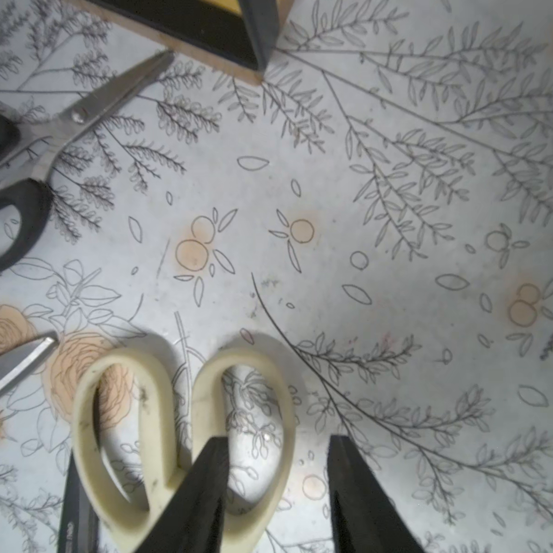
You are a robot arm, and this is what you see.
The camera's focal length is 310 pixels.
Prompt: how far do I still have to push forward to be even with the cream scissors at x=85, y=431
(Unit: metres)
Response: Approx. 0.022 metres

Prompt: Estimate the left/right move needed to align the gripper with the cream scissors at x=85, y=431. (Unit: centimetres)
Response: 7.8 centimetres to the left

